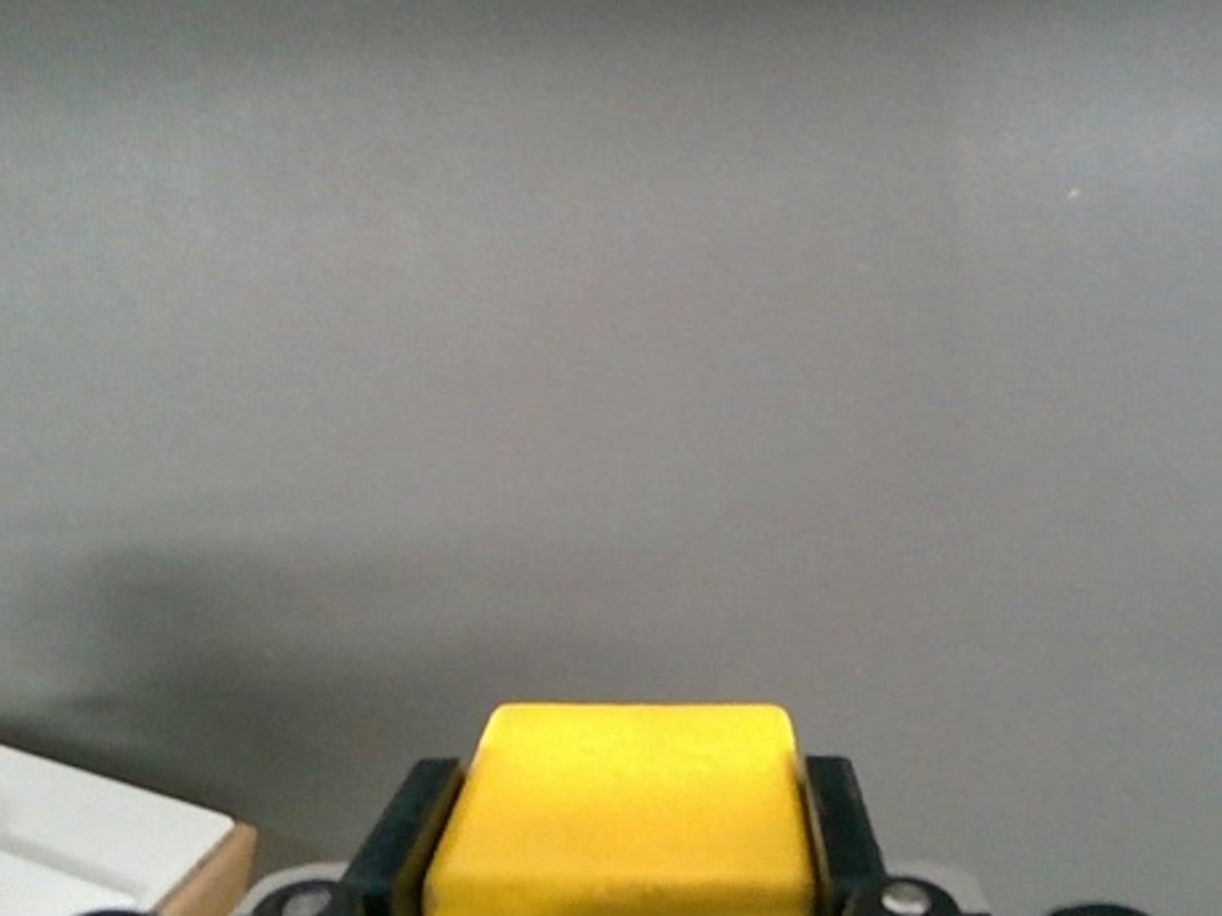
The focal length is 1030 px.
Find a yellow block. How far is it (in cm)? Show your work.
Position in the image: (621, 877)
Opposite edges: (424, 901), (813, 901)
Size in the image = 813 - 424 = 389 px
True size ≈ 4.6 cm
Distance from the camera = focal length * true size / size in the image = 1030 * 4.6 / 389 = 12.2 cm
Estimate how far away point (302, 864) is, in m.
0.69
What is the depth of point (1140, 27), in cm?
53.6
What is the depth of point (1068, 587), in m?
0.60
